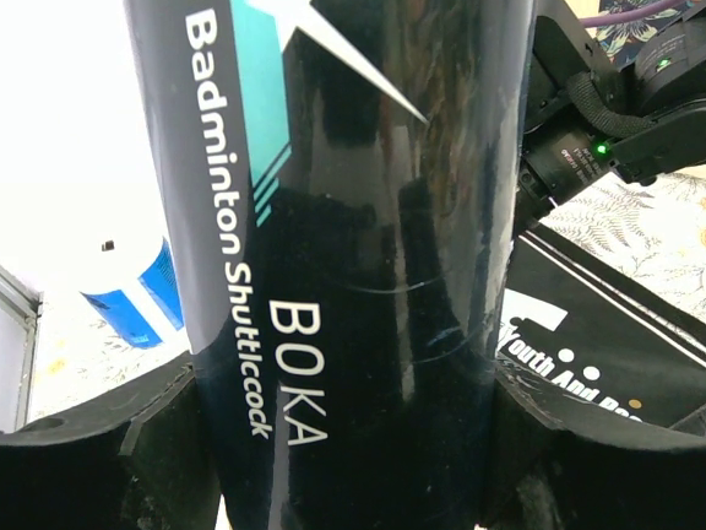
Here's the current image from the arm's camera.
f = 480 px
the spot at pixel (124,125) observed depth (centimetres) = 63.8
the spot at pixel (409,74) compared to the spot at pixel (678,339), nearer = spot at pixel (409,74)
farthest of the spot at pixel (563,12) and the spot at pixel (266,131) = spot at pixel (563,12)
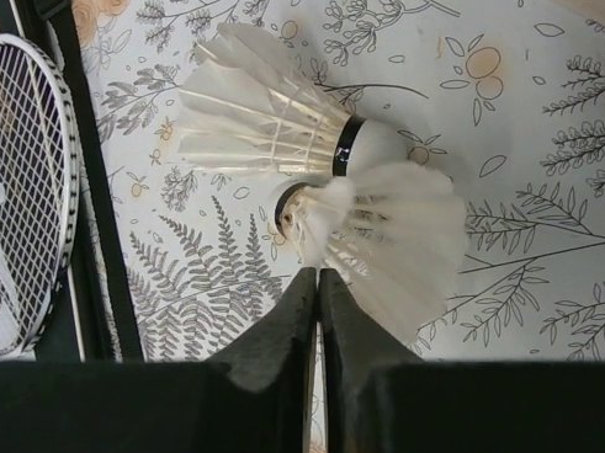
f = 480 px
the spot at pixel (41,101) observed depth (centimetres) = 32.1
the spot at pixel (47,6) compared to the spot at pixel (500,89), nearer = spot at pixel (500,89)
